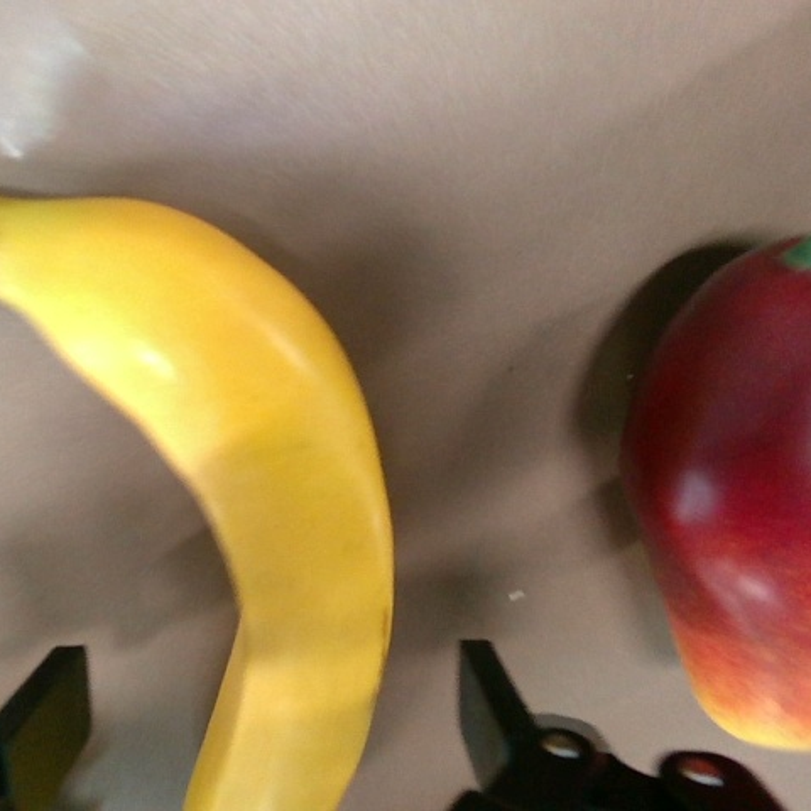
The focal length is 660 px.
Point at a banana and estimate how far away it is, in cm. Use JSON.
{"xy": [156, 304], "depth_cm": 10.9}
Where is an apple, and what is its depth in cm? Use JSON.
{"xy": [739, 429], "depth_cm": 11.5}
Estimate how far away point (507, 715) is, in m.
0.117
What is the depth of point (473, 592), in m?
0.176
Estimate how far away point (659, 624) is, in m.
0.188
